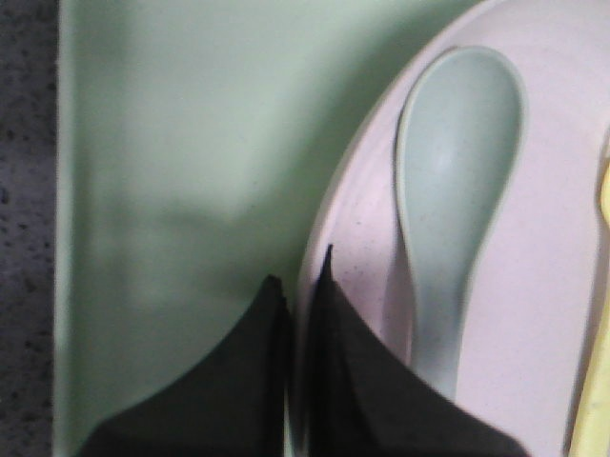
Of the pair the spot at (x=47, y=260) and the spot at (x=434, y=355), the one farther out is the spot at (x=434, y=355).
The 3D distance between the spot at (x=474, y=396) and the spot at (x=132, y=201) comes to 14.5 cm.
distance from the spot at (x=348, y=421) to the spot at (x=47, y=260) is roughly 8.2 cm
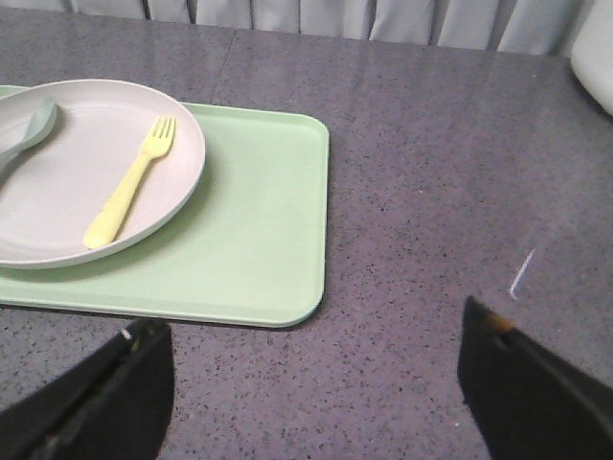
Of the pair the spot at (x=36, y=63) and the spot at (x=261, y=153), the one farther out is the spot at (x=36, y=63).
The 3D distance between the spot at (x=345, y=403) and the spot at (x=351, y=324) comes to 5.8 cm.
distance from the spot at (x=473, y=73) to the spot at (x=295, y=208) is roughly 36.3 cm
